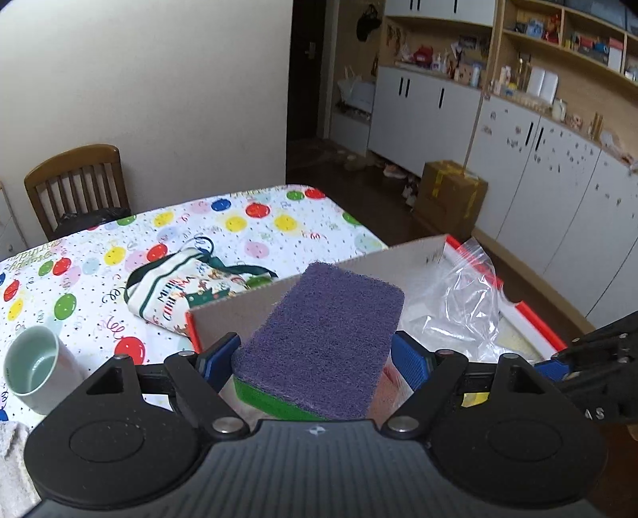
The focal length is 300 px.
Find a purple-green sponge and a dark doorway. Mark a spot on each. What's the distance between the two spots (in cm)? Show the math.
Purple-green sponge: pixel (319, 351), depth ≈ 13.5 cm
Dark doorway: pixel (309, 13), depth ≈ 212.4 cm
Gap in the image plane ≈ 248.6 cm
Depth gap = 212.4 - 13.5 = 198.9 cm
Distance = sqrt(gap in the image plane^2 + depth gap^2) = sqrt(248.6^2 + 198.9^2) = 318.4 cm
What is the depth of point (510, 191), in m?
1.508
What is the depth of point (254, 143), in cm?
121.7
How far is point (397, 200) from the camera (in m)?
2.201
